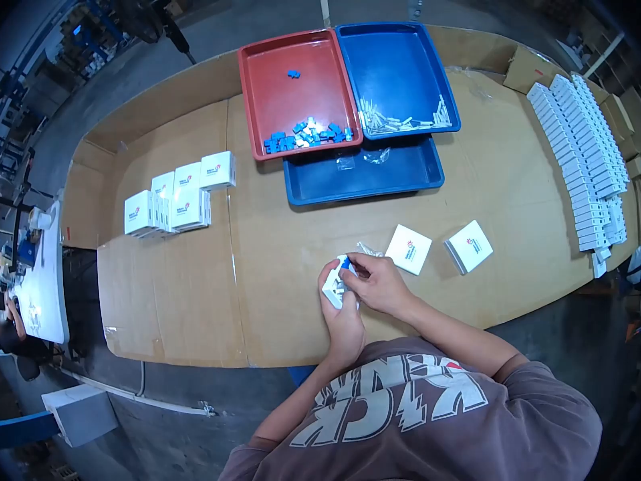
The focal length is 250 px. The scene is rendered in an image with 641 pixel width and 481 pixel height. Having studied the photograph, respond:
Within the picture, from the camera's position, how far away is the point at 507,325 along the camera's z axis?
460 mm

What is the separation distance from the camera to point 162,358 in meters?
0.528

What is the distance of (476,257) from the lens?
1.504 ft

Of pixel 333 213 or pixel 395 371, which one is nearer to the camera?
pixel 395 371

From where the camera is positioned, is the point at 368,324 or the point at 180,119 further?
the point at 180,119

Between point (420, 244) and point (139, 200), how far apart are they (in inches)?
25.02

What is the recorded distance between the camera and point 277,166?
580mm

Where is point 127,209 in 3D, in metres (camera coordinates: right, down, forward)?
(-0.453, -0.078, 0.448)

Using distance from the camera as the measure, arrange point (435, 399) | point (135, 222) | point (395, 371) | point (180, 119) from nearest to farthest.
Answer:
point (435, 399)
point (395, 371)
point (135, 222)
point (180, 119)

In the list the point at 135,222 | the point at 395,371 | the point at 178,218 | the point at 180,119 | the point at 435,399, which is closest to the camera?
the point at 435,399

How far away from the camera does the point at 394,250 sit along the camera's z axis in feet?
1.682

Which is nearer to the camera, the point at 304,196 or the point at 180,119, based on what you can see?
the point at 304,196

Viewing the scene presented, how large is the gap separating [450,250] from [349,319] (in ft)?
0.921

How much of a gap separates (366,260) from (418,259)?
16.8 cm

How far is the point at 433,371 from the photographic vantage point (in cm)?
29.3

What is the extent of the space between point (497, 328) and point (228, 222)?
71.9 cm

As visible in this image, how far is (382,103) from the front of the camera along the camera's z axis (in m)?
0.497

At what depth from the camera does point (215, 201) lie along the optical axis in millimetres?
583

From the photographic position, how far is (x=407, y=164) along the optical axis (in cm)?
53.8

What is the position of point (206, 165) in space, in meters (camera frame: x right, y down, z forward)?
(-0.284, -0.190, 0.555)

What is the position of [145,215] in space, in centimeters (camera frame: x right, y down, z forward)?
(-38.3, -5.9, 44.1)

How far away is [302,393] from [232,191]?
48.3 cm

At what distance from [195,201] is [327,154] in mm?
333
